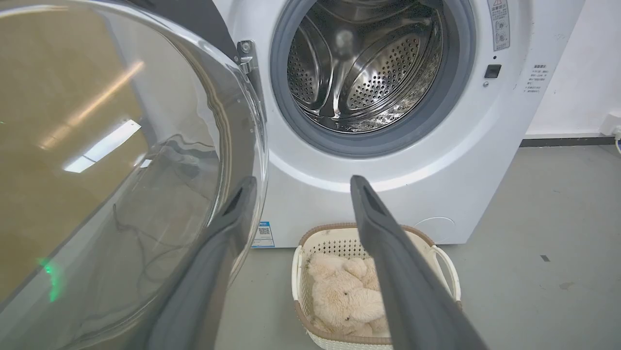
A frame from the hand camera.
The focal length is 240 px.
far object the spot at pixel (249, 22) vs the spot at pixel (497, 120):
The spot at pixel (497, 120).
distance camera to the spot at pixel (237, 17):
14 in.
the spot at pixel (360, 64) depth value:
29 in.
less depth (the spot at pixel (321, 269) vs the spot at pixel (278, 214)):
The spot at pixel (321, 269).
range to the spot at pixel (565, 245):
25 in.
dist the spot at pixel (360, 64) to the spot at pixel (249, 22):
19 in.
straight-line distance the spot at pixel (565, 245) to the spot at pixel (497, 120):
21 in.
